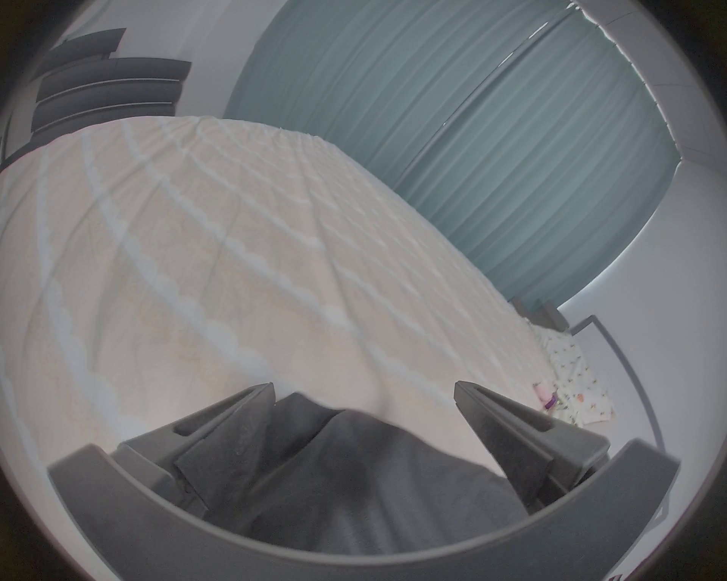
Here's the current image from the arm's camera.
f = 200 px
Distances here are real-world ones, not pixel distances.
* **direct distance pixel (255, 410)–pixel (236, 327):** 66 mm
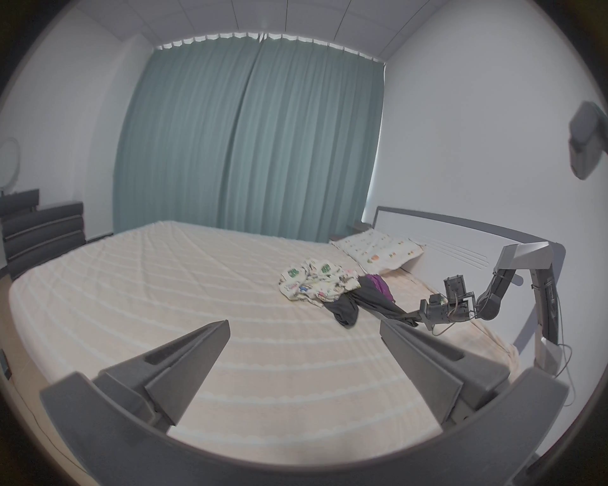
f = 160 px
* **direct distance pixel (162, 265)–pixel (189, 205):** 1314 mm
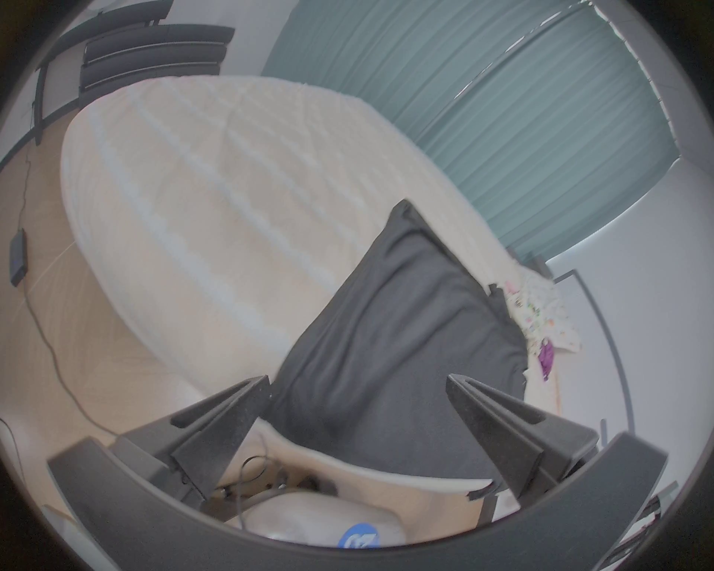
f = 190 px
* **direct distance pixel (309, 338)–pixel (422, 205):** 442 mm
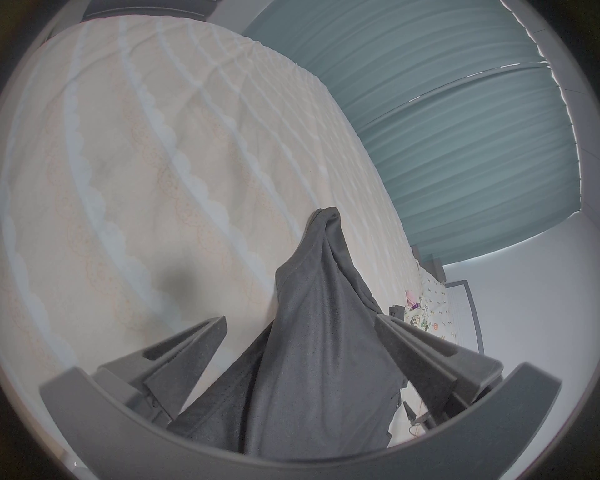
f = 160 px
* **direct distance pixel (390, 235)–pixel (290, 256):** 613 mm
